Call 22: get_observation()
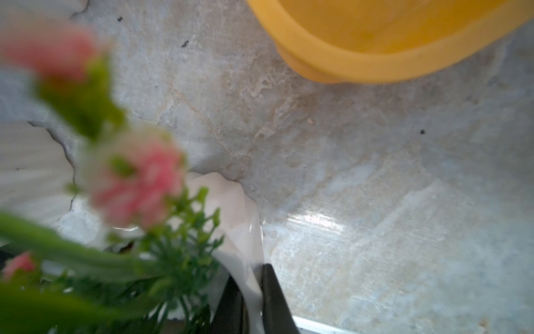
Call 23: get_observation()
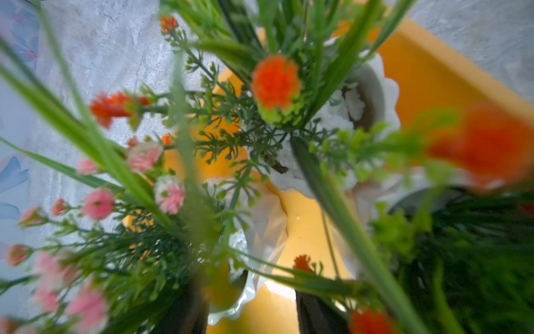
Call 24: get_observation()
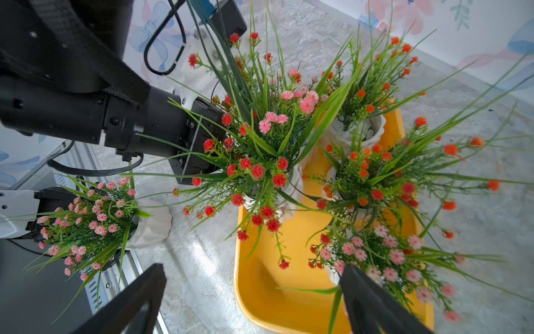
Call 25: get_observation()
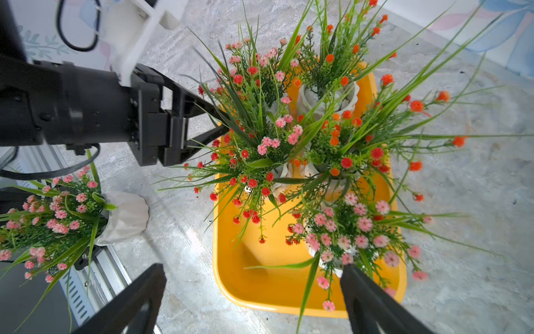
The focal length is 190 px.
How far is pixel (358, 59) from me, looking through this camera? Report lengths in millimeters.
About 236 mm.
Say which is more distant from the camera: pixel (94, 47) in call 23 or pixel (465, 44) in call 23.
That's pixel (94, 47) in call 23.
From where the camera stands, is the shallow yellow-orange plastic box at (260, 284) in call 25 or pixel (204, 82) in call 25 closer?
The shallow yellow-orange plastic box at (260, 284) in call 25, by the look of it.
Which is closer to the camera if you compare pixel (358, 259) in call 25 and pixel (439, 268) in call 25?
Pixel (358, 259) in call 25, it seems.
